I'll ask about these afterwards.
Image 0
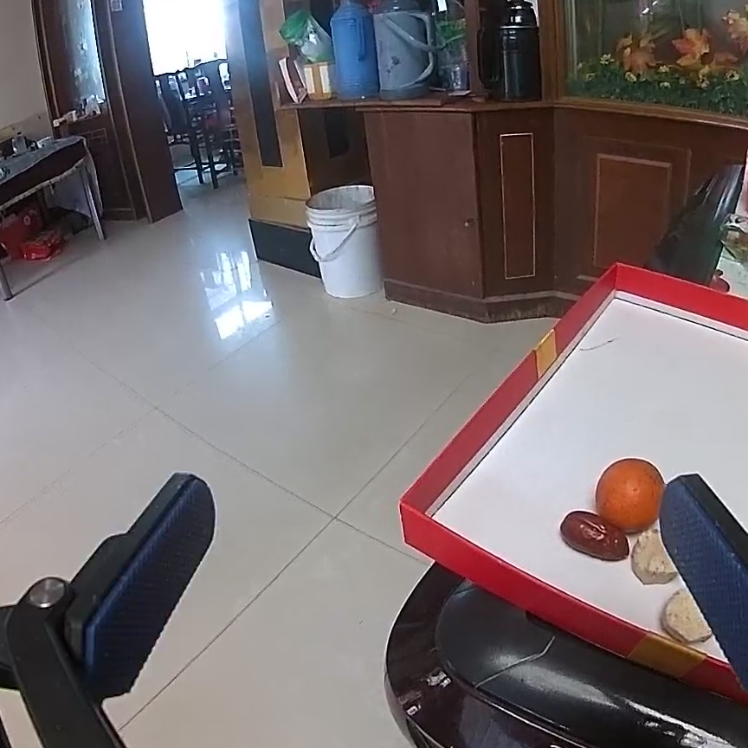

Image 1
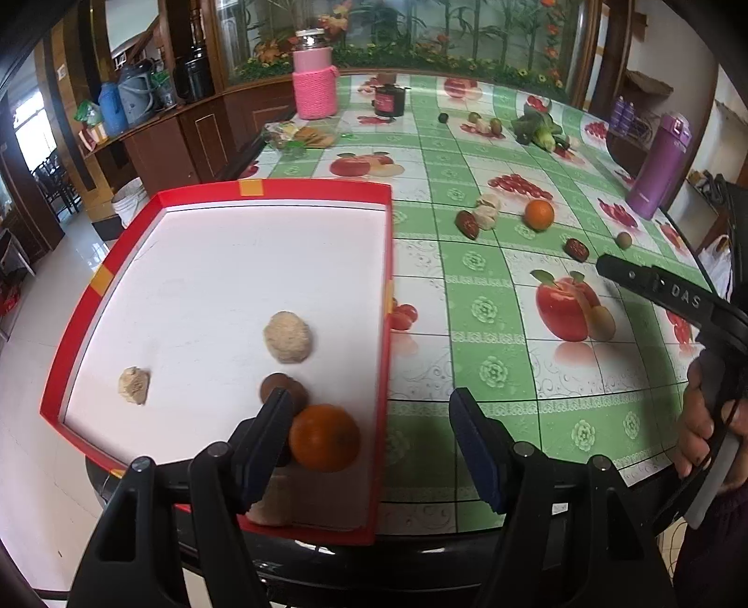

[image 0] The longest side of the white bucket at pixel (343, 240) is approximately 0.442 metres.
